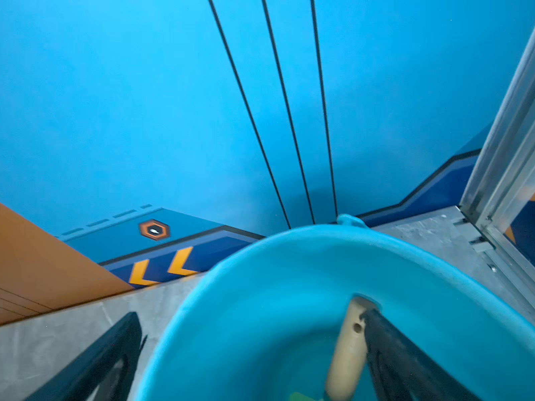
Input: camera to the bucket near [508, 361] distance pls
Answer in a sentence.
Output: The range from the camera to the bucket near [508, 361] is 106mm.
Input: Is the gripper pointing at the bucket near [508, 361] tightly enough, meaning within 50mm?
Output: no
